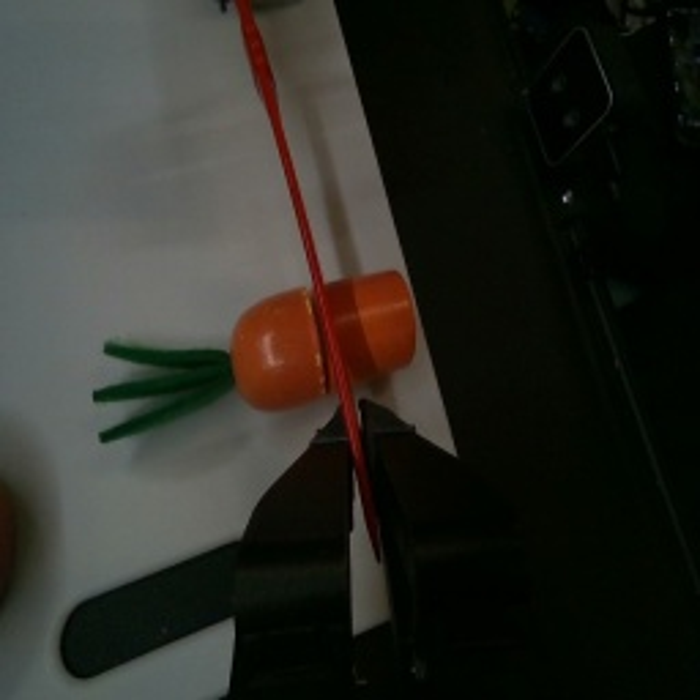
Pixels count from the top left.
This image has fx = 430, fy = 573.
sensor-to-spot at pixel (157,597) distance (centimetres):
17.4
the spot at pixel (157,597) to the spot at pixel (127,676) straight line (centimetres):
2.3
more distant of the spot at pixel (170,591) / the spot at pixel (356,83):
spot at pixel (356,83)
